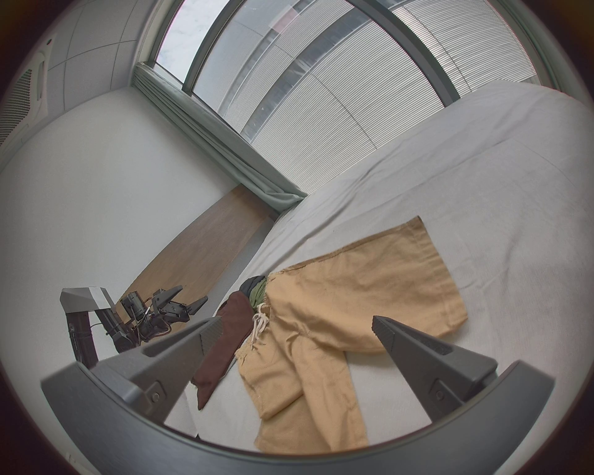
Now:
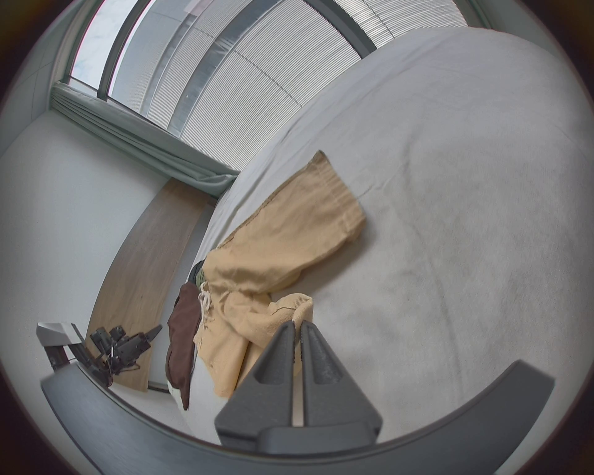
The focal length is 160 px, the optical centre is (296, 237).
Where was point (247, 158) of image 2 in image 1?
[316, 183]
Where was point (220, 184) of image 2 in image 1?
[285, 202]
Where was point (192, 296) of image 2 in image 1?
[242, 309]
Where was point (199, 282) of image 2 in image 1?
[254, 299]
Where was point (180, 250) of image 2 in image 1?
[233, 254]
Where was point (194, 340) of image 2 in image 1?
[236, 353]
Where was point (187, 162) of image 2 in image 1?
[260, 174]
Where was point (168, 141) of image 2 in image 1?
[244, 149]
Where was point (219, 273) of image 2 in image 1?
[293, 311]
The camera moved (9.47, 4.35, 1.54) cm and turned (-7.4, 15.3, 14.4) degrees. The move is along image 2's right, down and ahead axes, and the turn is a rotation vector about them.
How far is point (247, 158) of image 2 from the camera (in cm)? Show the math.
Same point in image 1: (316, 183)
Lens distortion: too large to triangulate
Depth by eye ≈ 115.7 cm
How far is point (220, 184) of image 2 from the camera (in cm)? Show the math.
Same point in image 1: (285, 202)
Lens distortion: too large to triangulate
Depth by eye ≈ 116.0 cm
